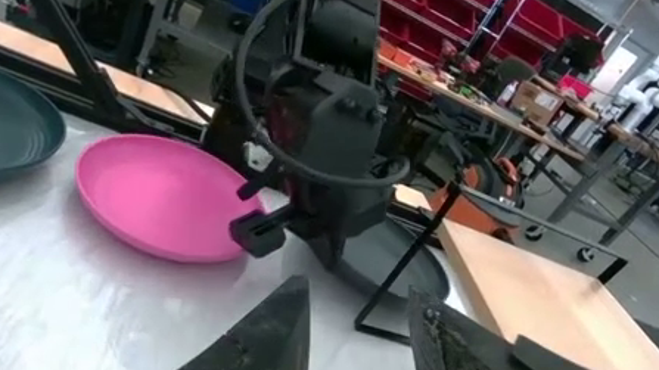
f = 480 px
Operator: Which is farther from the spot the photo was taken from, pixel <310, 62> or pixel <571, 75>?
Robot: I'd go with pixel <571, 75>.
Operator: Which is farther from the spot the photo was taken from, pixel <622, 131> or pixel <614, 190>?
Robot: I'd go with pixel <614, 190>.
Operator: Which is farther from the spot the photo was taken from, pixel <370, 198> or pixel <481, 223>?
Robot: I'd go with pixel <481, 223>.
Operator: Less than 0.55 feet from the camera: is that where pixel <74, 235> is?
Robot: no
Operator: How far is pixel <614, 190> located from pixel <74, 235>, in feet?
Robot: 14 feet
Operator: what's the real distance pixel <481, 223> to pixel <370, 198>
I need it in feet.
Robot: It's about 7 feet.
